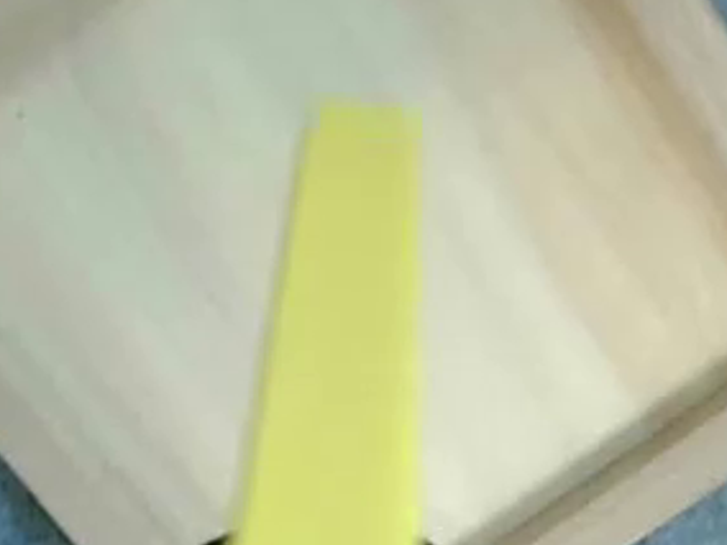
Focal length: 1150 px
Euclidean distance the spot at (236, 295) to the pale square wooden tray at (615, 216): 58 mm
the spot at (654, 83) observed depth: 169 mm
depth at the spot at (216, 180): 168 mm
measured depth of the pale square wooden tray at (615, 216): 172 mm
sensor-to-spot at (615, 536) distance: 176 mm
camera range to the spot at (236, 295): 173 mm
